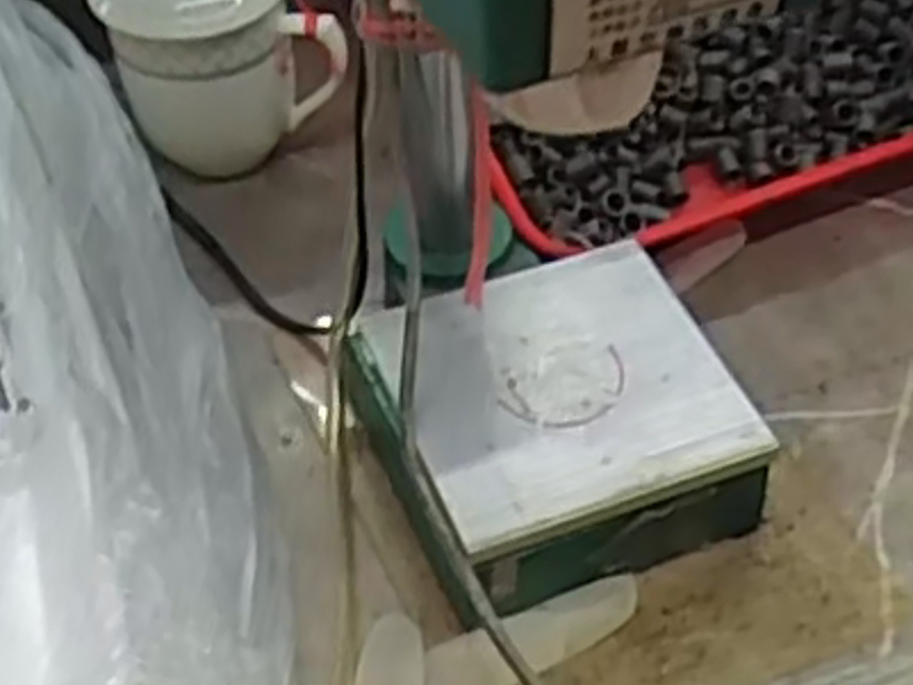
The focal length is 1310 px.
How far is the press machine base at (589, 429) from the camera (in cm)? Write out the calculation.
Edge pixels: (392, 489), (733, 375)
Physical span ≈ 13.9 cm
Span in the image = sqrt((733 - 392)^2 + (489 - 375)^2) = 360 px
Distance = focal length * physical span / span in the image = 1310 * 13.9 / 360 = 50.6 cm
